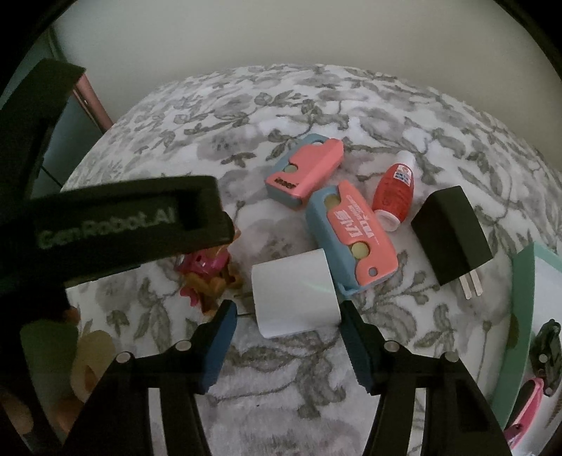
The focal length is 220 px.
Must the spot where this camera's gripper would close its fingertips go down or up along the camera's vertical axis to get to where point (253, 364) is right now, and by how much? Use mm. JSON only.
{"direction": "down", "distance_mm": 34}

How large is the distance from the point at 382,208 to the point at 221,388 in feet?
0.506

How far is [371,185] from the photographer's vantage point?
15.7cm

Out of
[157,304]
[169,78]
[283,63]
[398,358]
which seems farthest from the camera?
[169,78]

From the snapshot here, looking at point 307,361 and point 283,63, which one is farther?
point 283,63

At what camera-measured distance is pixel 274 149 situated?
0.192 m

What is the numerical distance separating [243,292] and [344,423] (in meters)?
0.106

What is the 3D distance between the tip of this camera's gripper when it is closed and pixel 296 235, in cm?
4.9

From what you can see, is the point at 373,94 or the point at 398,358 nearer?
the point at 398,358

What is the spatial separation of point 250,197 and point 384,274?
11.8 cm

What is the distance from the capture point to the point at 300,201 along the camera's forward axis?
0.148m

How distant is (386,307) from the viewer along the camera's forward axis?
11.7cm

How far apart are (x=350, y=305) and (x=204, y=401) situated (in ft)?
0.365

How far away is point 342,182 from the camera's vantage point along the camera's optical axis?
136 mm

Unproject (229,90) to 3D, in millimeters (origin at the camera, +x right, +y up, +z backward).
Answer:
(-96, 273, -295)

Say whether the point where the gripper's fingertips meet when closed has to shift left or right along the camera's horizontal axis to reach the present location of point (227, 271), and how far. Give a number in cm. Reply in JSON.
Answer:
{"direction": "left", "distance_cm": 3.8}

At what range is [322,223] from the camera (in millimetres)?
128

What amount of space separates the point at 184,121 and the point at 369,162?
28.2 cm

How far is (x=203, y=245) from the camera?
0.058 m

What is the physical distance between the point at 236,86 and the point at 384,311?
398 mm

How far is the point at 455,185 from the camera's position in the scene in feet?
0.462

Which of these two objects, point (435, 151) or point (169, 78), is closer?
point (435, 151)

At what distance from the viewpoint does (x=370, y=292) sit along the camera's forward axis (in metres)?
0.123

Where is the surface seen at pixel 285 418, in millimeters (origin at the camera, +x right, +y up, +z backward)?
(0, -101, -98)

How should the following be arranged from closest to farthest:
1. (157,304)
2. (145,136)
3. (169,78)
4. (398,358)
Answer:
(398,358)
(157,304)
(145,136)
(169,78)

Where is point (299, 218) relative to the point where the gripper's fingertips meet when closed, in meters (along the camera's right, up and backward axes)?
(0.009, 0.057, -0.025)

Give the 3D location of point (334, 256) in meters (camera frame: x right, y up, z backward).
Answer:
(0.028, -0.005, -0.120)
